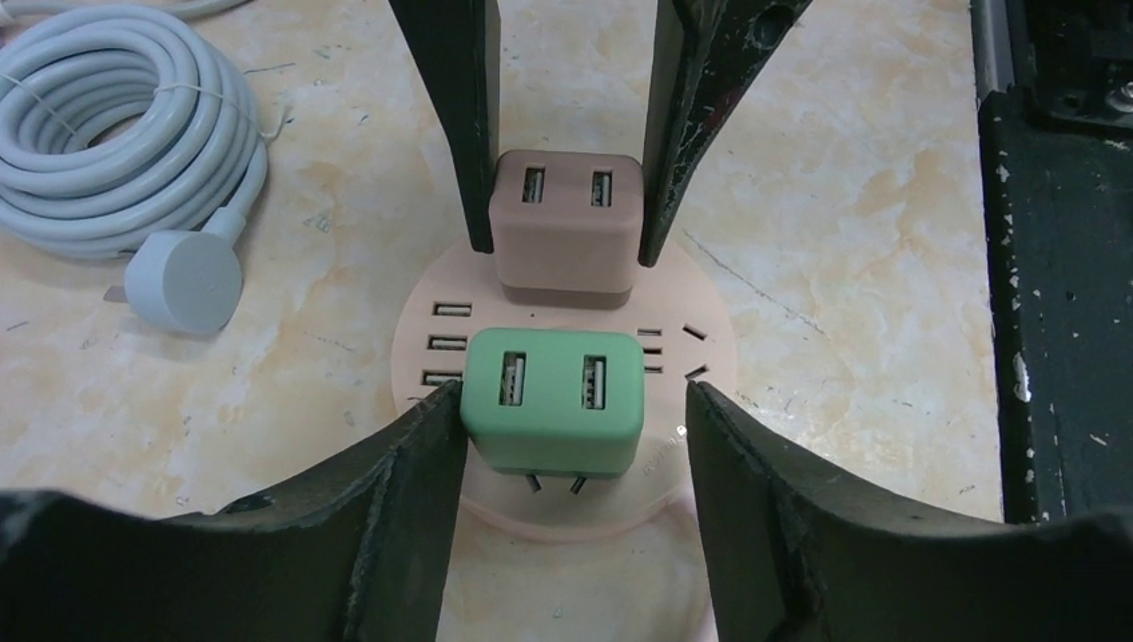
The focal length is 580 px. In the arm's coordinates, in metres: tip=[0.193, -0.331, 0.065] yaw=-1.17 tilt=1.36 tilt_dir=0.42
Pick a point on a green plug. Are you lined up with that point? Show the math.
Green plug: at (552, 397)
Spot straight below the gripper: (575, 396)
Offset right in the picture ~ -0.004 m
Offset up in the picture ~ -0.009 m
Picture right, in the arm's axes = (cos(yaw), sin(yaw)) = (cos(-1.17), sin(-1.17)) = (0.390, -0.921)
Picture up, in the arm's axes = (-sin(yaw), cos(yaw)) = (0.921, 0.390)
Move = offset right * picture right + offset up * picture up = -0.004 * (0.390, -0.921) + (-0.009) * (0.921, 0.390) = (-0.010, 0.000) m
New position = tip + move = (0.193, -0.331) + (-0.010, 0.000) = (0.183, -0.331) m
Length of the move = sqrt((-0.010)**2 + 0.000**2) = 0.010 m
Lined up (within 0.02 m)? 0.010 < 0.02, so yes
